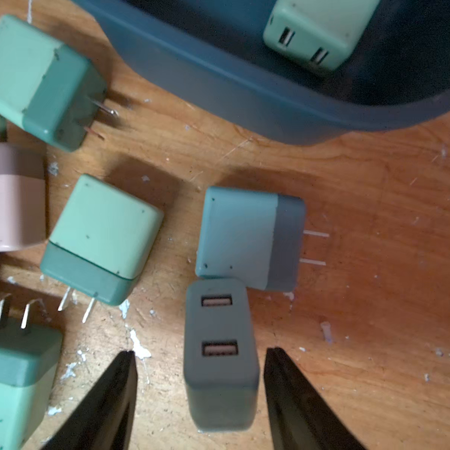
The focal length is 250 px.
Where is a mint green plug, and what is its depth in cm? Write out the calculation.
Pixel: (31, 78)
Opposite edges: (16, 124), (61, 42)
Size in pixels = √((61 - 16)² + (124 - 42)²) = 94 px
True size ≈ 3.9 cm
Depth = focal length · true size / size in pixels = 250 · 3.9 / 94 = 10.4 cm
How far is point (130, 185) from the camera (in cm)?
13.8
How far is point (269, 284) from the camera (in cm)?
11.3
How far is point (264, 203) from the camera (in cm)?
11.2
